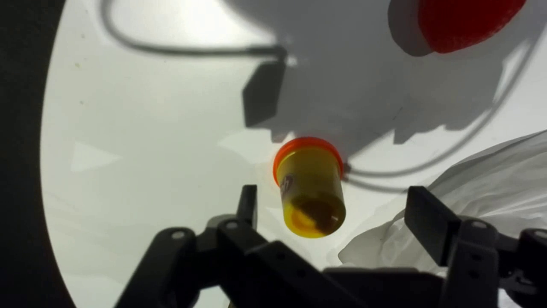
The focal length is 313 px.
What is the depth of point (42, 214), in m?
0.262
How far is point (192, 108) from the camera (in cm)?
21.3
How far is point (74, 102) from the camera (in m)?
0.210
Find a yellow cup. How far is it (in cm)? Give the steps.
Location: (312, 183)
Endpoints: (279, 190), (341, 185)
Apparent size = √((341 − 279)² + (190 − 185)²) = 62 px
Actual size ≈ 3.7 cm
Distance = focal length × actual size ÷ apparent size = 313 × 3.7 ÷ 62 = 18.7 cm
